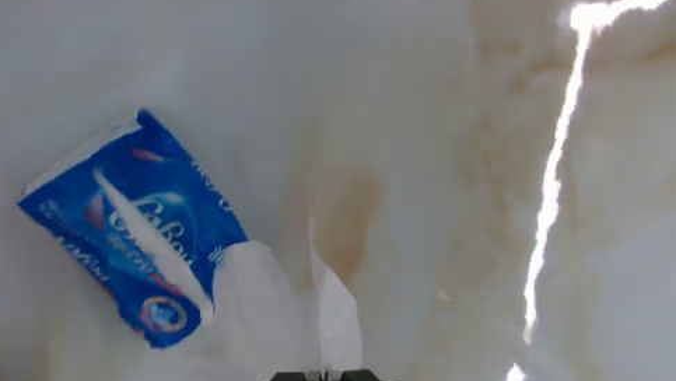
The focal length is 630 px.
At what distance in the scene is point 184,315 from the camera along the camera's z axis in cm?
41.7

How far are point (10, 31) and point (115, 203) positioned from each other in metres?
0.129

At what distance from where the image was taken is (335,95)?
0.458 meters

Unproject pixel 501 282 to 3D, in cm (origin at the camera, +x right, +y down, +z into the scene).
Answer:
(13.7, 7.7, 53.0)

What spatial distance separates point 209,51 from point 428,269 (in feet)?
0.783

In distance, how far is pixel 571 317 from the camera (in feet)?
1.822

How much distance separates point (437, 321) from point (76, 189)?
0.301 m

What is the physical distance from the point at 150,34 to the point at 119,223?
0.420 ft

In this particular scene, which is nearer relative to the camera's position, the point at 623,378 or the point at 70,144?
the point at 70,144

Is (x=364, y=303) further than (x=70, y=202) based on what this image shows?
Yes

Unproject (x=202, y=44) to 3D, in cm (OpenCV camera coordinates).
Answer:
(-9.1, -9.8, 42.8)

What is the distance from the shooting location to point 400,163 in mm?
483

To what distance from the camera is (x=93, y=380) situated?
0.464m

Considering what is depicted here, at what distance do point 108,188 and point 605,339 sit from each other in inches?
17.53

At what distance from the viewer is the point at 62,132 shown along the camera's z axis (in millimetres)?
419

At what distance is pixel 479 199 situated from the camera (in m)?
0.506

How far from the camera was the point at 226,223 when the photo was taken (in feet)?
1.369

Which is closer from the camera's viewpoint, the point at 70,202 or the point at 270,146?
the point at 70,202

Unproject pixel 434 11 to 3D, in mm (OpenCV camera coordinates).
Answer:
(69, -127, 462)

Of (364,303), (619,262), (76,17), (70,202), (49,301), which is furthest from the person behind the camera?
(619,262)

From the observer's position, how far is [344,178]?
47.5 centimetres

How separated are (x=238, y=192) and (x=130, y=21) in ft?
0.439

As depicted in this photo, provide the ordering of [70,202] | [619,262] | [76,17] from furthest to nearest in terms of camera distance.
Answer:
[619,262] > [76,17] > [70,202]
